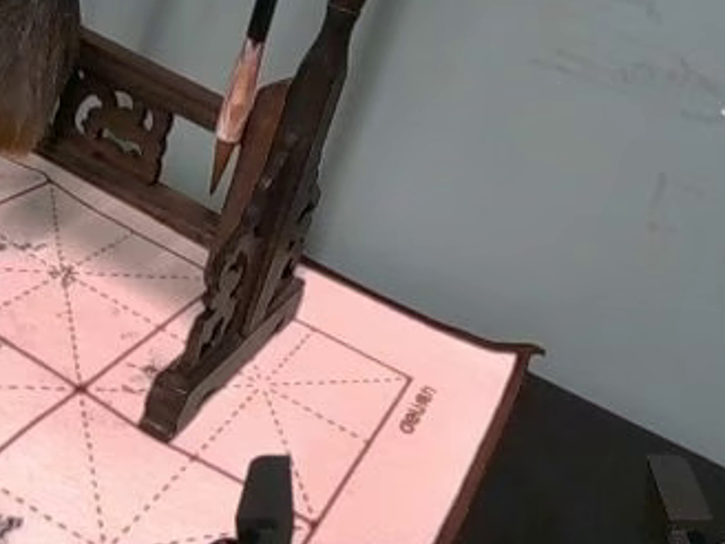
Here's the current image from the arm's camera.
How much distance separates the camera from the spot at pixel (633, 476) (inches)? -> 14.8 inches.
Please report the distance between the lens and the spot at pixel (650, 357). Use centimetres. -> The camera is 41.2 centimetres from the spot at pixel (650, 357).
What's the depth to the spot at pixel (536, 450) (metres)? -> It's 0.371 metres away.
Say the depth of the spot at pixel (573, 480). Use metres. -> The depth is 0.362 metres.
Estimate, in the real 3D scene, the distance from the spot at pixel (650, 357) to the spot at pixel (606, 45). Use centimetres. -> Best guess: 15.0 centimetres.
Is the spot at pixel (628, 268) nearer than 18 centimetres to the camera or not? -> No
